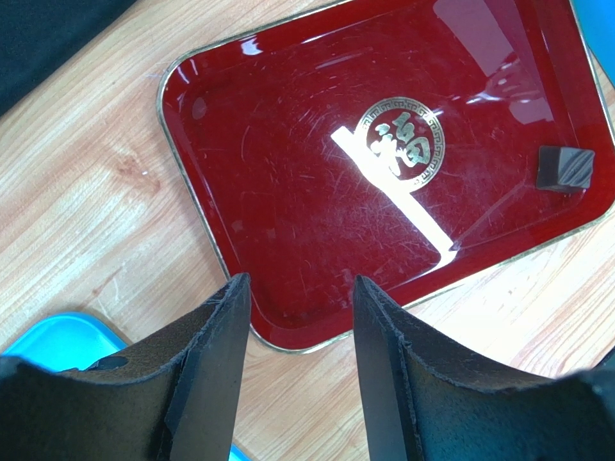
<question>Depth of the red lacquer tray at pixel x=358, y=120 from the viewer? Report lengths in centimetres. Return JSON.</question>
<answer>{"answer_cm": 24.0}</answer>
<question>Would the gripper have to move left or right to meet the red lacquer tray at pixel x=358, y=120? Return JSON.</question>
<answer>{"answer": "right"}</answer>
